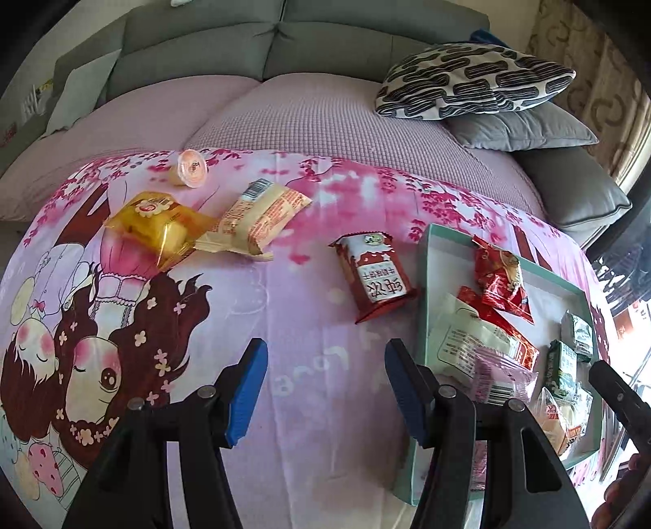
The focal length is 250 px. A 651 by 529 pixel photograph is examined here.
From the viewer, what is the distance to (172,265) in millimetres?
193

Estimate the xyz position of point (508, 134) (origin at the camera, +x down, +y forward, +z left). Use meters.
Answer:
(-0.294, 0.337, -0.371)

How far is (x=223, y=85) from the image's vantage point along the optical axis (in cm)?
52.4

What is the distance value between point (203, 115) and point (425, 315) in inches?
22.59

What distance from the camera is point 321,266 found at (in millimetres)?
211

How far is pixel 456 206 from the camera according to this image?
27.8 centimetres

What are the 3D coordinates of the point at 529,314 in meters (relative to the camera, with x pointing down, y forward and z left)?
(0.032, 0.173, -0.192)

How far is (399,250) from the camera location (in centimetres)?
23.2

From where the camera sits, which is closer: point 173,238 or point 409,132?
point 173,238

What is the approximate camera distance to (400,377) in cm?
9.1

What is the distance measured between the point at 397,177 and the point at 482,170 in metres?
0.211

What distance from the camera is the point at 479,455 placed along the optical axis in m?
0.105

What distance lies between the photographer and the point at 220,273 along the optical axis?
19.5 cm

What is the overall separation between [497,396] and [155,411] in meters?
0.177

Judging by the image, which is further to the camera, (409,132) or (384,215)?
(409,132)

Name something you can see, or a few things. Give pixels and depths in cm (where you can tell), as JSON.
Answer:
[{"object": "small jelly cup", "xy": [188, 168], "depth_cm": 23.0}, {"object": "pink cartoon cloth", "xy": [284, 318], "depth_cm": 18.3}, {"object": "beige pack", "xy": [260, 215], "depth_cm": 18.5}, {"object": "patterned cushion", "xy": [472, 81]}, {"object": "grey sofa", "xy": [203, 53]}, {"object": "red-and-white biscuit pack", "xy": [372, 277], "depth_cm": 18.6}]

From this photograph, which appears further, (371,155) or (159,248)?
(371,155)

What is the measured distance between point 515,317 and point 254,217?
27.2 cm
